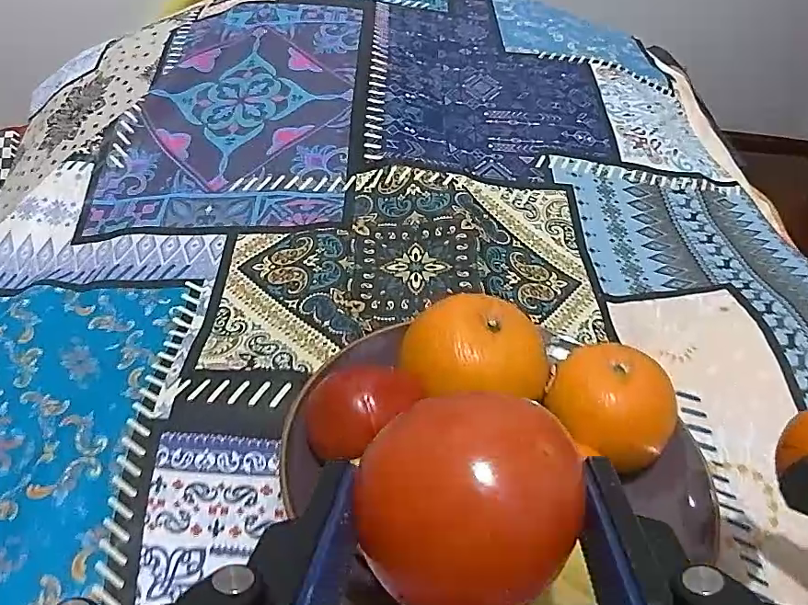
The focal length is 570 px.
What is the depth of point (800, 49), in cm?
160.8
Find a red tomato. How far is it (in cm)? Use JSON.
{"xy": [467, 500], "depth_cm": 9.3}
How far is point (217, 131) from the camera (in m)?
0.386
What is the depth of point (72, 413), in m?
0.226
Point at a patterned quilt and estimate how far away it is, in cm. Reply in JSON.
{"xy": [63, 335], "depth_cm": 26.4}
